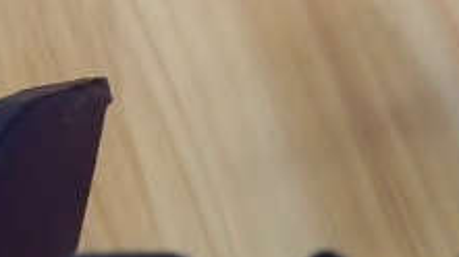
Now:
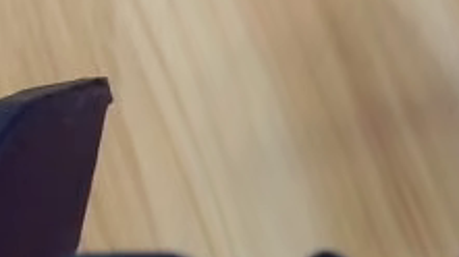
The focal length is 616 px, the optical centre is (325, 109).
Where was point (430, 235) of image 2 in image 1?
[419, 235]
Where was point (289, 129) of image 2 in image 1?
[282, 129]
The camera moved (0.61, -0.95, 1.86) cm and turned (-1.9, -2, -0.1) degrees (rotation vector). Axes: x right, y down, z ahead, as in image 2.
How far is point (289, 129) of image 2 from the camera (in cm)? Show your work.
Match in image 1: (282, 129)
Lens distortion: small
Corrected for the turn = (282, 129) rotated by (1.9, 2, 0.1) degrees = (304, 108)
Disparity in y = 108 - 129 = -21 px
Pixels from centre = 108 - 109 = -1 px
Depth = (focal length × move down - pixels from centre × move ahead) / disparity = (616 × (-0.95) - (-1) × 1.86) / (-21) = (-585.2 - (-1.86)) / (-21) = -583.34 / (-21) = 27.8 cm
